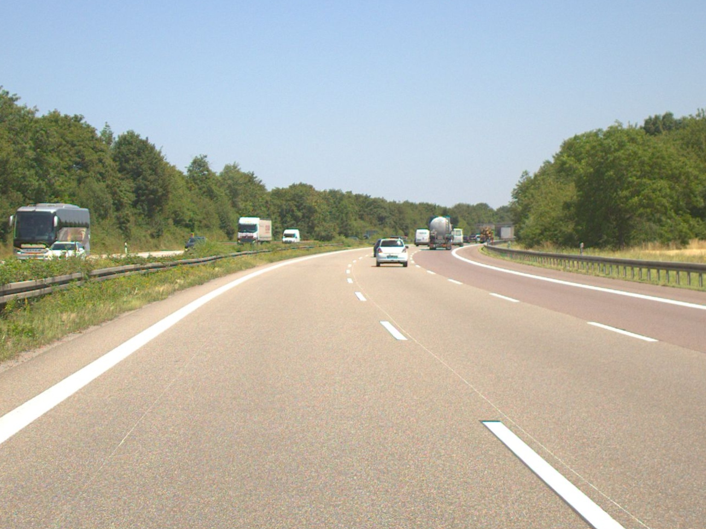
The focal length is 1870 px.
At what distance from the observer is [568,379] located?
2013cm

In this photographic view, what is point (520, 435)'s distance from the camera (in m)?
14.5

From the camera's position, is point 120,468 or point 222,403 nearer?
point 120,468

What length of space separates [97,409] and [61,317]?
14.7 m

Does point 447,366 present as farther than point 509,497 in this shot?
Yes

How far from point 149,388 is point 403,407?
3.19 metres

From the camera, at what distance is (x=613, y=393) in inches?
724

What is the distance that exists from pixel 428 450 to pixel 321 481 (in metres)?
1.90

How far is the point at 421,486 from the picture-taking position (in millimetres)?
11607

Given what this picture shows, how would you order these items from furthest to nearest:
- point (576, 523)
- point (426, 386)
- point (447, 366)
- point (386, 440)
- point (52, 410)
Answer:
point (447, 366), point (426, 386), point (52, 410), point (386, 440), point (576, 523)

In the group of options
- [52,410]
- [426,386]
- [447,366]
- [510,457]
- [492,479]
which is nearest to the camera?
[492,479]

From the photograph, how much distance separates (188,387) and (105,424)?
3.71 metres

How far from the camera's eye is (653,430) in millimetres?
14976

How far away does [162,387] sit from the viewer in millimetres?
18760

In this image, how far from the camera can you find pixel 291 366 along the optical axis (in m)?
21.8

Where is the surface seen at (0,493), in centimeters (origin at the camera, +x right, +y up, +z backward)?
(-208, -135, -1103)

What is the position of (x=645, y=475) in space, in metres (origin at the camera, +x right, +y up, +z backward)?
(1.90, -1.36, -12.23)

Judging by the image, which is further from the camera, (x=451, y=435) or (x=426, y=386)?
(x=426, y=386)

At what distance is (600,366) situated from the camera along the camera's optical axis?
2234 centimetres

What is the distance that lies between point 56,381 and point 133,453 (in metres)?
6.47

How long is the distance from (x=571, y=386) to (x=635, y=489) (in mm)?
7959

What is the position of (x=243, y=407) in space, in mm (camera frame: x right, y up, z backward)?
(-975, -1265, -16597)

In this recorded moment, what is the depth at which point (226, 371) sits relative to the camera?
67.9ft
